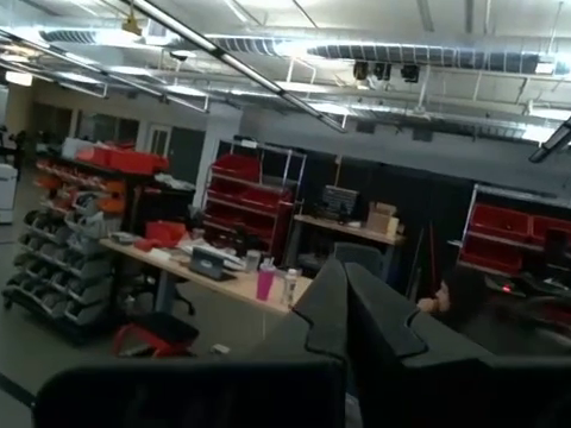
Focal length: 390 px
Q: Taking 2 m as the threshold, is the spot at (106, 235) beyond it from the camera? True or false?
A: True.
Q: Which is closest to the camera between the spot at (184, 130) and the spot at (154, 230)?
A: The spot at (154, 230).
Q: Quick check: how far is the spot at (557, 279) from the spot at (52, 174) in m?
A: ~4.32 m.
Q: How far do you reckon the spot at (30, 294) is from the spot at (64, 301) in m?
A: ~0.37 m.
Q: depth from camera for the spot at (557, 279)
Measure in m.
A: ~3.35 m.
Q: What's the distance from my viewpoint to the spot at (30, 294) in m?
A: ~2.90 m.
Q: How much is the distance from the spot at (106, 235) to the spot at (184, 130) in m?
A: ~3.00 m.
Q: What depth does the camera see the spot at (64, 301) at in m?
A: ~2.74 m.
